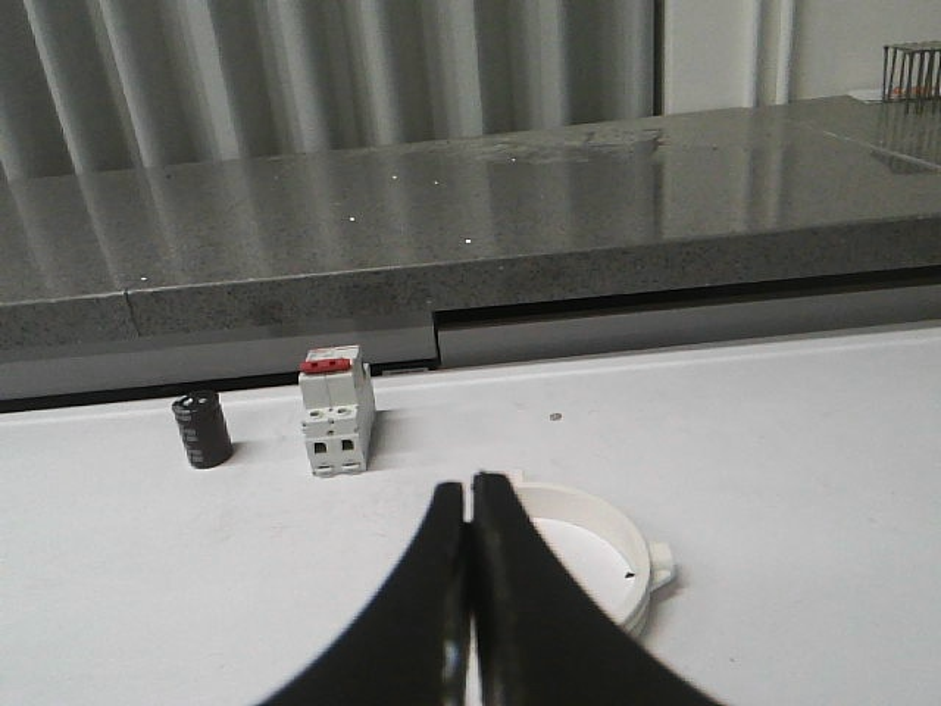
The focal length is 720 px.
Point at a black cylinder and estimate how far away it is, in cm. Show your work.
Location: (197, 411)
Opposite edges: (192, 393), (215, 465)
Span in pixels = √((215 - 192)² + (465 - 393)²) = 76 px
Real span ≈ 5.2 cm
Distance = focal length · real span / span in pixels = 720 · 5.2 / 76 = 49.3 cm
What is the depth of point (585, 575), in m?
0.373
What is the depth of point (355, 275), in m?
0.549
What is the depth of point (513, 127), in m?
1.102
